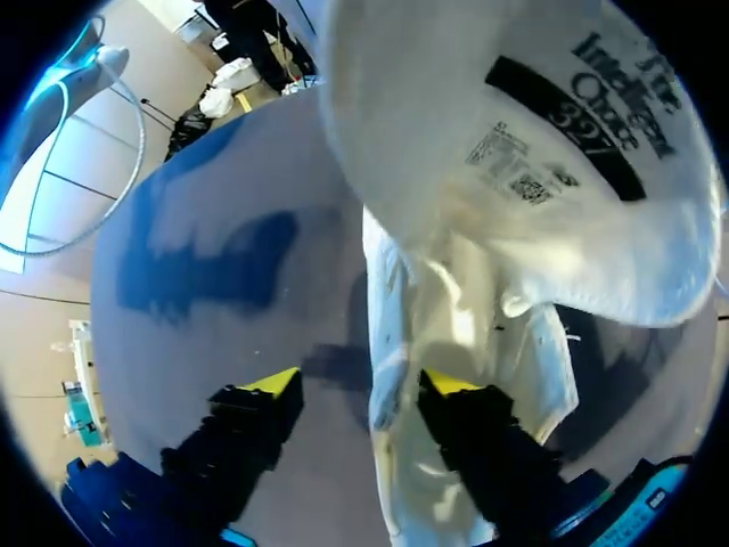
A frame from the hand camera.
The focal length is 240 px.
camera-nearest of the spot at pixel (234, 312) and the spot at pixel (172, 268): spot at pixel (234, 312)
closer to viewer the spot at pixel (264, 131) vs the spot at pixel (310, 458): spot at pixel (310, 458)
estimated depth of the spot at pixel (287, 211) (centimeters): 21
